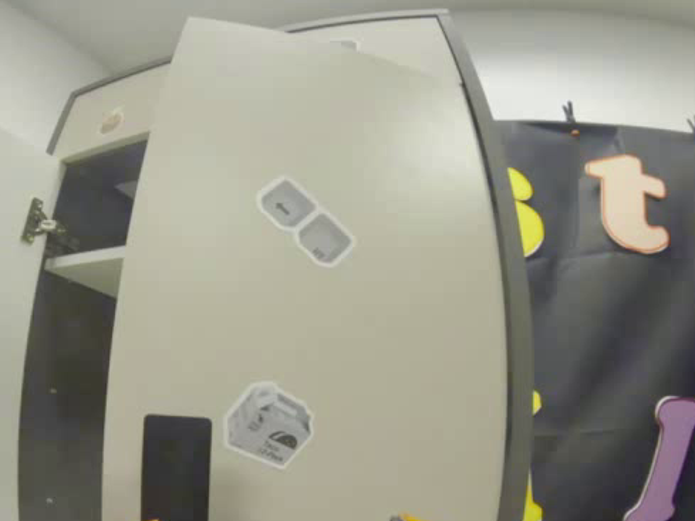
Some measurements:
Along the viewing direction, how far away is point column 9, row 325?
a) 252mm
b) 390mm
b

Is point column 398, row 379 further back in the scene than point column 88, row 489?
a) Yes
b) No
b

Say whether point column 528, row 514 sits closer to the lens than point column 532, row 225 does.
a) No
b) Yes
b

